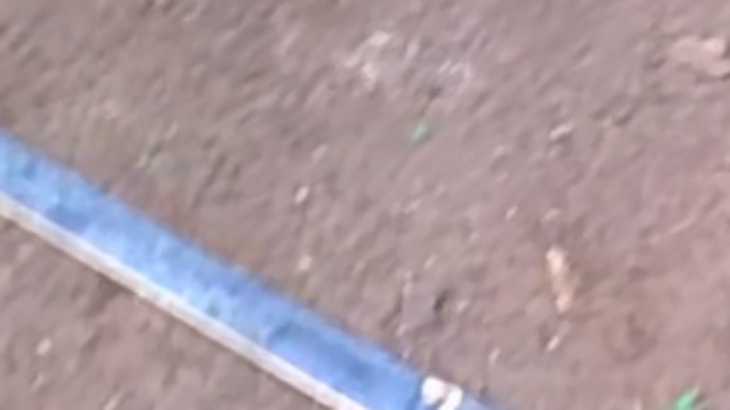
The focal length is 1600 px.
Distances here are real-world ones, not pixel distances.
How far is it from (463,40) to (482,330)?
21.7 centimetres

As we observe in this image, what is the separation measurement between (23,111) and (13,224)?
0.086m

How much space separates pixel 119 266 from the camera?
79.3 cm

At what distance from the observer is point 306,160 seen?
2.796 feet

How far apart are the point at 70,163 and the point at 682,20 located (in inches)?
14.31

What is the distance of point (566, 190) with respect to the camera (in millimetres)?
836

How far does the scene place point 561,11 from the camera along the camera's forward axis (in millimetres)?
936

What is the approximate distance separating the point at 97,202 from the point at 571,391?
25.8 centimetres

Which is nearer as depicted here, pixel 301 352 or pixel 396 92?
pixel 301 352

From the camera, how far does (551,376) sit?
0.750 meters

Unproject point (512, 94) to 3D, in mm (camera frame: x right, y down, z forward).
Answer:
(82, -62, 891)

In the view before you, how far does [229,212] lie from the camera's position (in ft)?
2.697

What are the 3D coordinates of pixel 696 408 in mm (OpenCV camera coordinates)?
(153, 94, 729)

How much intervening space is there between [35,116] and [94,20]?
9.8 cm

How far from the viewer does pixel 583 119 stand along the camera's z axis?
87.1 cm

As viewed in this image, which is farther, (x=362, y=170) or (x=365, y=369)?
(x=362, y=170)

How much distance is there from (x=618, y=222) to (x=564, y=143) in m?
0.064

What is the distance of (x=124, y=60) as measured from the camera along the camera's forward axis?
912 millimetres

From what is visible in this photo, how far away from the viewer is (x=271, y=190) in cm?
83.8

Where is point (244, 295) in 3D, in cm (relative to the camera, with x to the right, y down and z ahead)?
(-5.8, 4.4, 76.6)

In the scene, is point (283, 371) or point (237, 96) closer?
point (283, 371)
